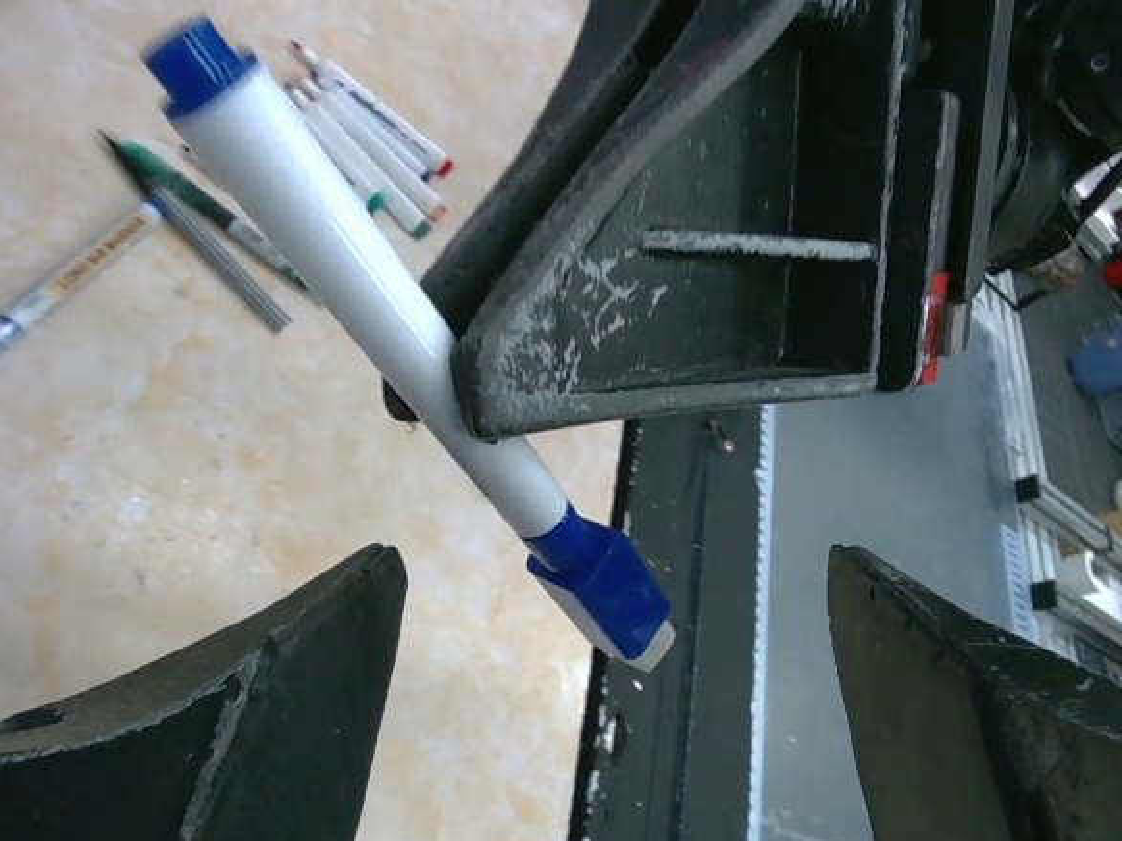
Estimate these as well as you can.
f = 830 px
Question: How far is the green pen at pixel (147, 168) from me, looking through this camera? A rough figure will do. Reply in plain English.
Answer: I'd estimate 0.39 m.

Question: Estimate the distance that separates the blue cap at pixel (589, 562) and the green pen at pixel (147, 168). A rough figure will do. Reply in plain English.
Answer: ~0.38 m

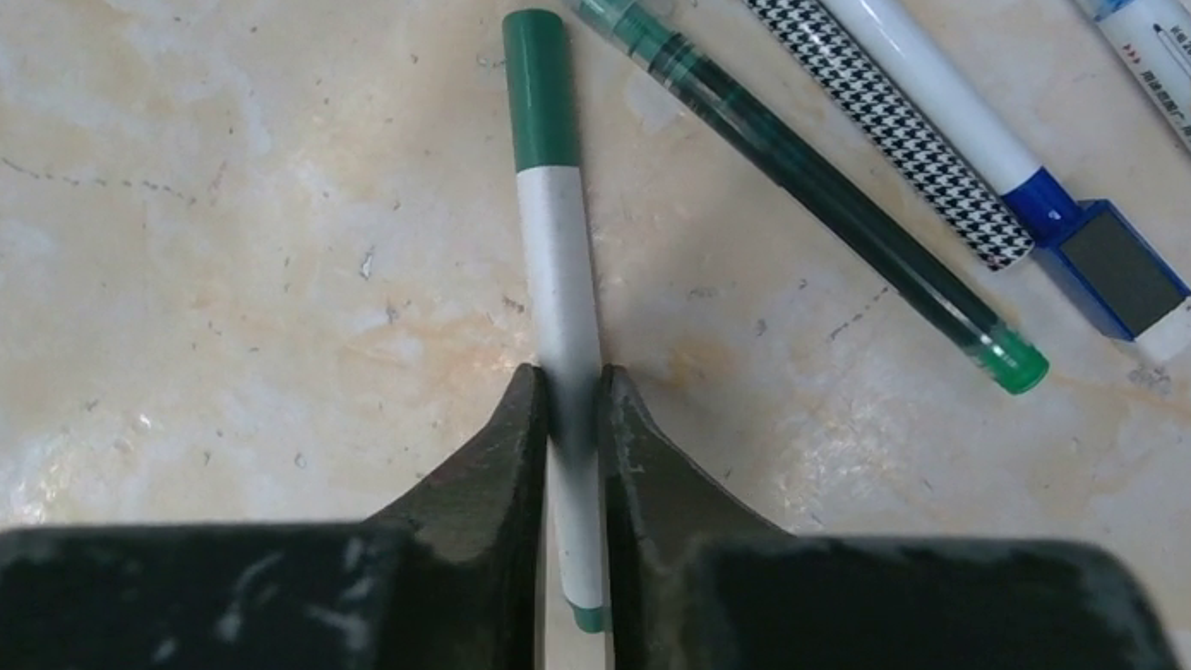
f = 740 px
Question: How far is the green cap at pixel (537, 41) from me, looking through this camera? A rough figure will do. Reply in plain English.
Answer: I'd estimate 0.14 m.

